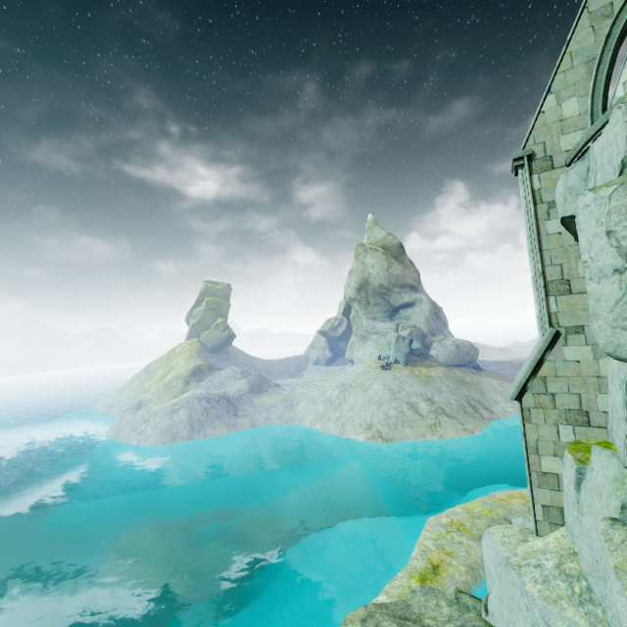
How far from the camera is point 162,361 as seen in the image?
6544cm

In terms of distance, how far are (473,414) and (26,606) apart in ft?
140

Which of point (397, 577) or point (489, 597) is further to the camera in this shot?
point (397, 577)

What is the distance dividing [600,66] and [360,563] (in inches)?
846

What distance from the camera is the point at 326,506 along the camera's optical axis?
27.1 m

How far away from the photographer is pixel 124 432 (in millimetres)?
39719

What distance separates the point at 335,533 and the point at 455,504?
364 inches

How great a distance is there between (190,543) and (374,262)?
45.4m

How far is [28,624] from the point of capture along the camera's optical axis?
2248cm

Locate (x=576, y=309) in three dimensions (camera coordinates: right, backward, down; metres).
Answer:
(6.61, -7.88, -0.11)

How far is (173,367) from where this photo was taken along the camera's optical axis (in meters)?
59.5

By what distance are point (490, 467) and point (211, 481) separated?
26834 millimetres

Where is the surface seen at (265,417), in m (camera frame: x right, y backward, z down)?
(-6.55, -42.31, 14.08)

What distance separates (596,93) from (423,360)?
125 ft

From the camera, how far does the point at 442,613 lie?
7.36 meters

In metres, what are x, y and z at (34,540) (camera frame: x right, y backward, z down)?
(-24.48, -27.53, 19.92)

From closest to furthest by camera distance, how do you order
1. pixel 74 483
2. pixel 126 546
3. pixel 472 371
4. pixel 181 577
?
pixel 181 577 < pixel 126 546 < pixel 74 483 < pixel 472 371

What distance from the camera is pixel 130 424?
133ft

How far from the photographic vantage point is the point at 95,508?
29281 mm

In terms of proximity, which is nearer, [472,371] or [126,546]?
[126,546]

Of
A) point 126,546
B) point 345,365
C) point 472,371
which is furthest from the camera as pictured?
point 345,365

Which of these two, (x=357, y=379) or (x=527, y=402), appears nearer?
(x=527, y=402)

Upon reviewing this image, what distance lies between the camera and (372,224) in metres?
59.2
